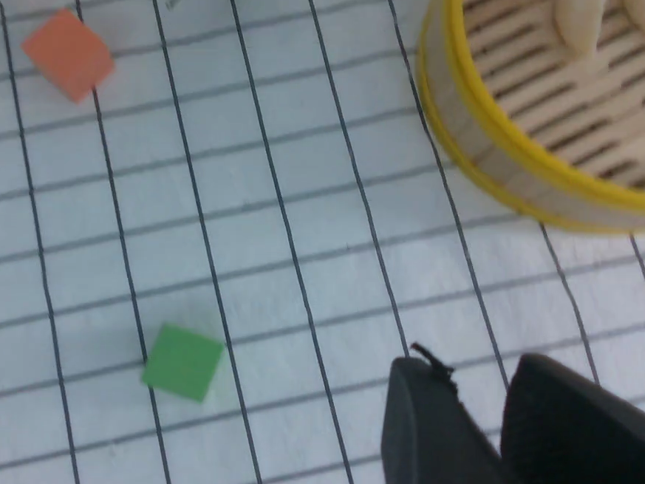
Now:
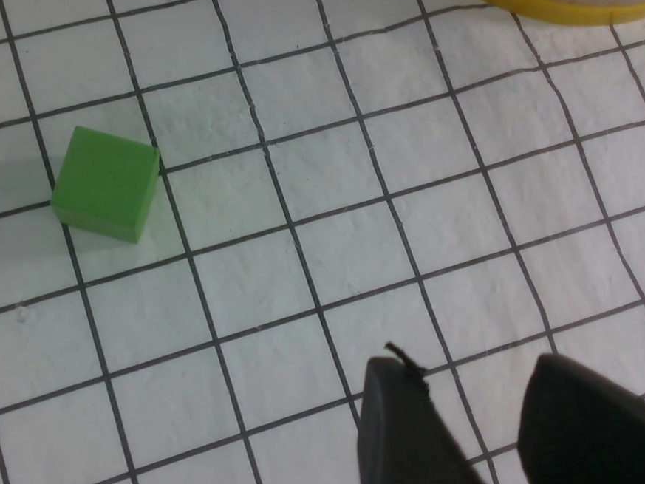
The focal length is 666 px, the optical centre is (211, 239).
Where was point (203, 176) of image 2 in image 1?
[260, 351]
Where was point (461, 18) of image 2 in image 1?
[492, 232]
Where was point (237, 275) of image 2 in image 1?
[281, 436]
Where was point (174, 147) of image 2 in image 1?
[239, 324]
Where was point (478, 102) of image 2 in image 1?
[500, 302]
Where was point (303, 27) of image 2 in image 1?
[353, 231]
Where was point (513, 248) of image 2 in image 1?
hidden
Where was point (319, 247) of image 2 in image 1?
[350, 413]
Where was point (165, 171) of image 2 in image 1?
[230, 344]
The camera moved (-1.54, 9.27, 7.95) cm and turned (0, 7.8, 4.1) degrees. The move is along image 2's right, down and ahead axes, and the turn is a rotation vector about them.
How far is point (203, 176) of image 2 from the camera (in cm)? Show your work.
Same point in image 1: (260, 351)
Lens distortion: small
Corrected for the turn = (260, 351) rotated by (0, -7.8, -4.1) degrees = (177, 350)
Disparity in y = 350 - 176 = 174 px
Pixels from centre = 350 - 239 = 111 px
Depth = (focal length * move down - pixels from centre * move ahead) / disparity = (666 * 9.27 - 111 * 7.95) / 174 = (6173.82 - 882.45) / 174 = 5291.37 / 174 = 30.4 cm
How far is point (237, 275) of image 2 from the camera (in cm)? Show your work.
Same point in image 1: (281, 436)
Lens distortion: small
Corrected for the turn = (281, 436) rotated by (0, -7.8, -4.1) degrees = (204, 432)
Disparity in y = 432 - 275 = 157 px
Pixels from centre = 432 - 239 = 193 px
Depth = (focal length * move down - pixels from centre * move ahead) / disparity = (666 * 9.27 - 193 * 7.95) / 157 = (6173.82 - 1534.35) / 157 = 4639.47 / 157 = 29.6 cm
